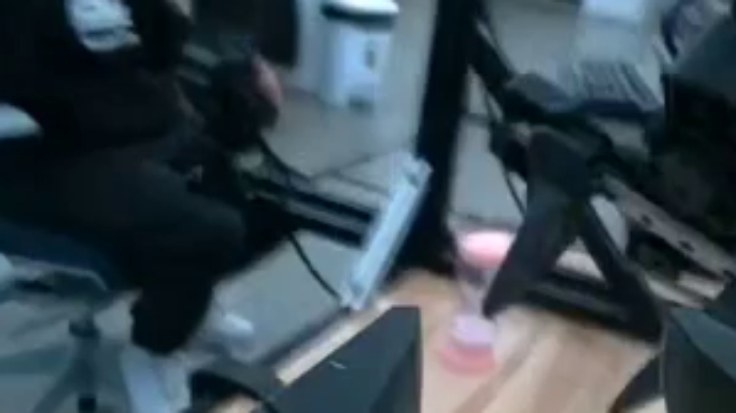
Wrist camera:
| the surface at column 230, row 401 range from camera | 55 cm |
| camera range to the surface at column 126, row 102 | 142 cm |
| nearest to cam (the surface at column 680, row 367|the surface at column 476, row 283) | the surface at column 680, row 367 |
| the surface at column 28, row 65-to-surface at column 407, row 35 depth gap | 261 cm |
| depth reading for the surface at column 377, row 13 | 385 cm |
